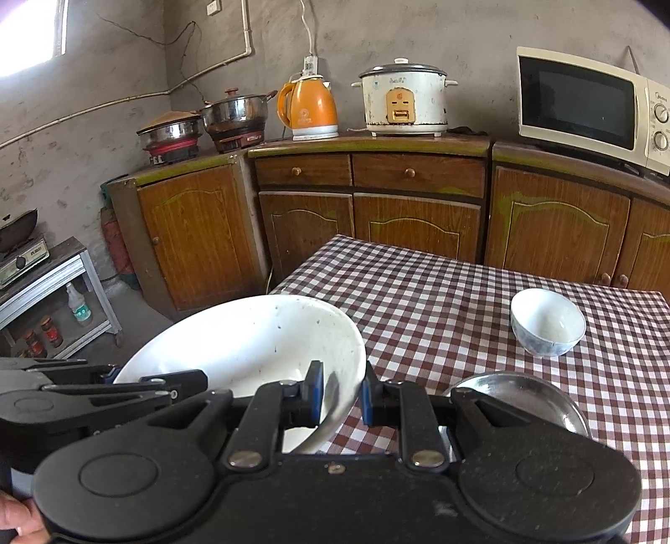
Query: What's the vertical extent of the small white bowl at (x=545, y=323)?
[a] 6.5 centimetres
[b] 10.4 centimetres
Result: a
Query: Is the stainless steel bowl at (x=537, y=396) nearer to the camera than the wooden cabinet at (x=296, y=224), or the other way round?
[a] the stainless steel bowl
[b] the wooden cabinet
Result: a
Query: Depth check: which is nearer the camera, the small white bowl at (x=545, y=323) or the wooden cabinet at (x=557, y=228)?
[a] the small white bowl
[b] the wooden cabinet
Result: a
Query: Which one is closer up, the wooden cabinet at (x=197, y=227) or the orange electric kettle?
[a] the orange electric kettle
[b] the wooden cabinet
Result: a
